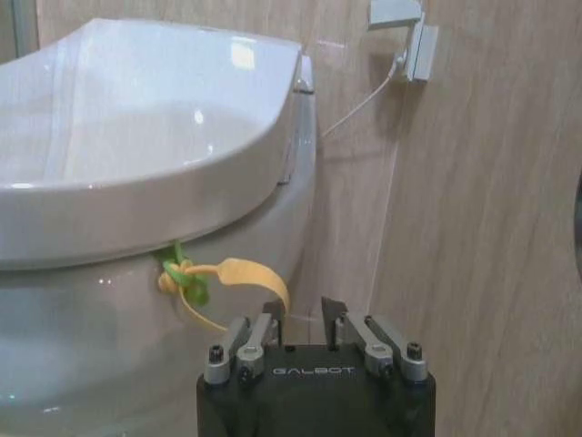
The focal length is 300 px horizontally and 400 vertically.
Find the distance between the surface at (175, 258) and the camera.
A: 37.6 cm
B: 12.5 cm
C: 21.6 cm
C: 21.6 cm
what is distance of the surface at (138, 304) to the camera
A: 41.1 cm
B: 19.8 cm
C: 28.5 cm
B: 19.8 cm
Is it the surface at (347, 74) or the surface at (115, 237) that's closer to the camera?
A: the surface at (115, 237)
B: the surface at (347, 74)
A: the surface at (115, 237)
